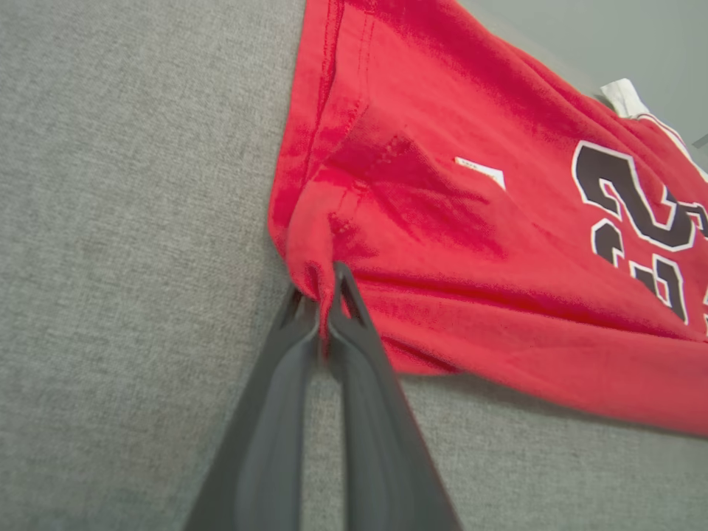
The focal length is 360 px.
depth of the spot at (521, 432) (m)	0.134
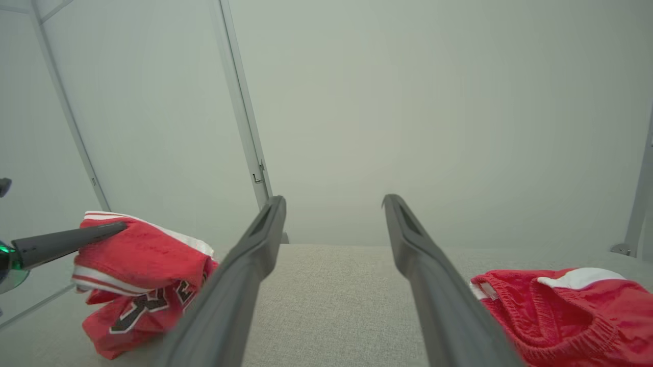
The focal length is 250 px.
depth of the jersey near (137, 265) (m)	0.241
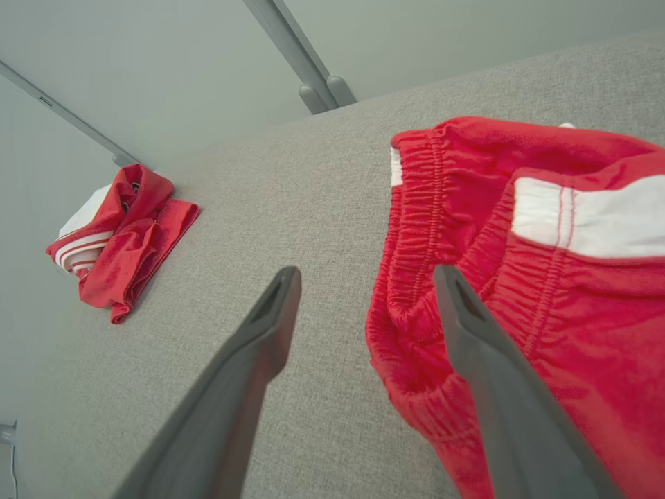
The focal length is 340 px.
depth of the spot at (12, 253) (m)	0.976
